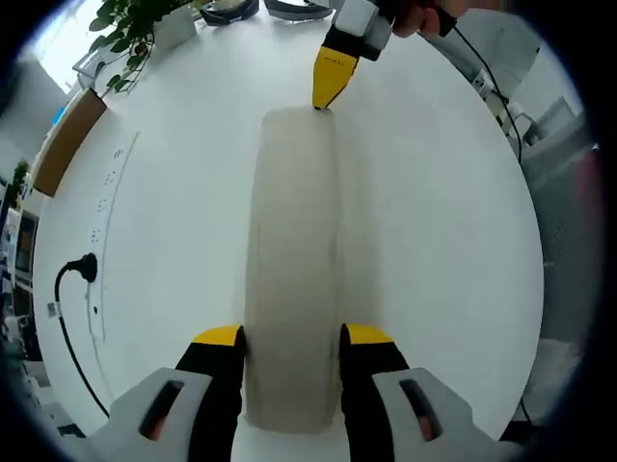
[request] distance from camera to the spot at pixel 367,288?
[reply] 0.132 m
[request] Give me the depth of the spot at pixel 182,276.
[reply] 0.143 m
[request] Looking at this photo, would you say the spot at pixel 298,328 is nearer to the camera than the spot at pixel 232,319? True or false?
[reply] true
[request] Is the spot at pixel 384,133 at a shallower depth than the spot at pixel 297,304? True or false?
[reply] false
